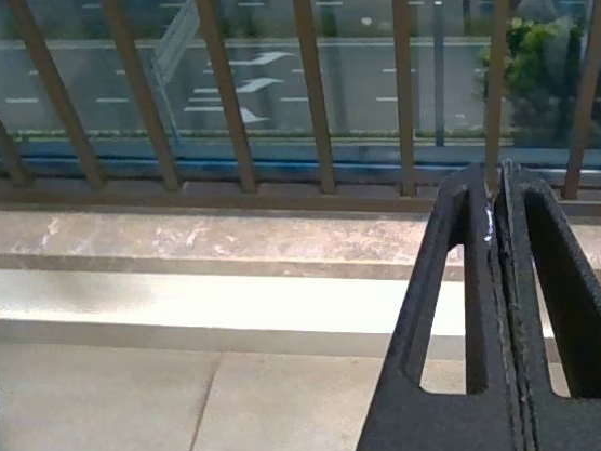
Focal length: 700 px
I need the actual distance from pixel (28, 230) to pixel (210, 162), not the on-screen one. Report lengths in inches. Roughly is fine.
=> Measured point to point, pixel (28, 230) and pixel (210, 162) are 13 in apart.
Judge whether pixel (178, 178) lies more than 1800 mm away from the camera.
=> No.
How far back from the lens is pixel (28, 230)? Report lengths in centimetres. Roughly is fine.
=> Pixel (28, 230) sits 124 cm from the camera.
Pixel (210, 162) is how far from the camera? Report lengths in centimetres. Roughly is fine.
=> From the viewpoint of this photo, pixel (210, 162) is 119 cm away.
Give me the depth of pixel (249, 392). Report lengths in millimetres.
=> From where the picture was taken, pixel (249, 392) is about 1282 mm away.
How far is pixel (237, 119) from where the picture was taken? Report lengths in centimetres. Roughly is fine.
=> From where the picture was taken, pixel (237, 119) is about 107 cm away.
